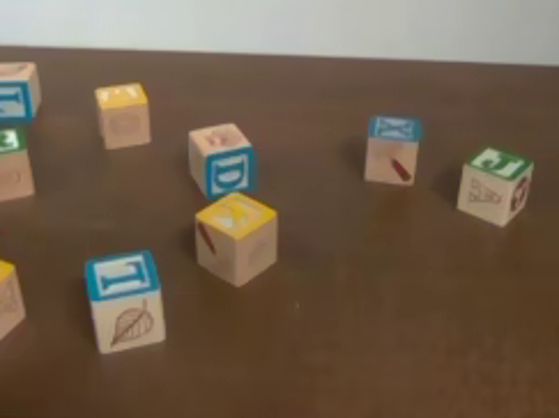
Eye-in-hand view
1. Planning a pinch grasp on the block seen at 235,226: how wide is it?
4.0 centimetres
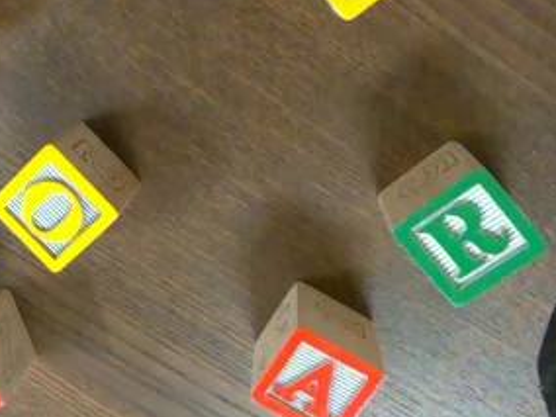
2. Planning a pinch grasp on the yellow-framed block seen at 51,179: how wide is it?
3.0 centimetres
